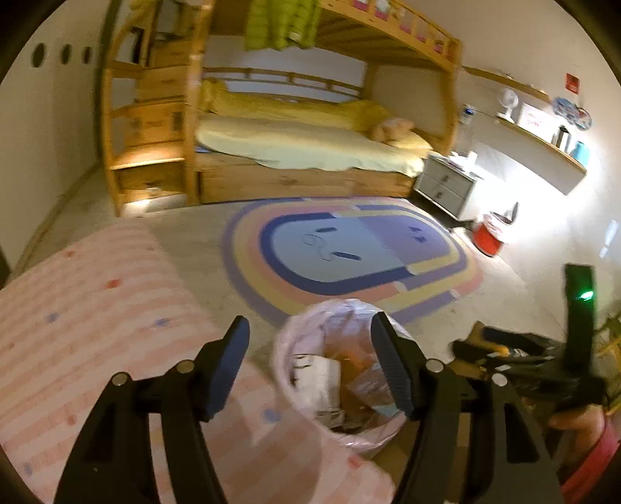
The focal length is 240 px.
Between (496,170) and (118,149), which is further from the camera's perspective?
(496,170)

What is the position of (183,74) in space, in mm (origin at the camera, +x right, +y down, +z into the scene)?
(-886, -1318, 1109)

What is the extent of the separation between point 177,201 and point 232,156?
16.11 inches

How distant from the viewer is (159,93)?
1.117 meters

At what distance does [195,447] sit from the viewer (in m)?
0.043

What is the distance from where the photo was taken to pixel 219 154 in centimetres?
102.0

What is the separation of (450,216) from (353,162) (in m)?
0.771

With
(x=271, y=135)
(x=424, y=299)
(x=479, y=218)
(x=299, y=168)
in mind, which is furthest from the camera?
(x=479, y=218)

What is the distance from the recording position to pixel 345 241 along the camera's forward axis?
1115 millimetres

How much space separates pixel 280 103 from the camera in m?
1.948

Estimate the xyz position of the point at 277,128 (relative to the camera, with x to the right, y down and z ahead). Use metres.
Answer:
(-0.199, -0.826, 1.299)

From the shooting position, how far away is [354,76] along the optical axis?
2.178 m

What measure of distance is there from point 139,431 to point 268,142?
1219mm

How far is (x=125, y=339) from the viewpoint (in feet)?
0.538

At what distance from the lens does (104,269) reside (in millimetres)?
216

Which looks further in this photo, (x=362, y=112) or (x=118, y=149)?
(x=362, y=112)

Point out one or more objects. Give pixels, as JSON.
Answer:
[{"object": "green light", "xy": [582, 296]}]

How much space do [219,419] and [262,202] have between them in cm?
122.1
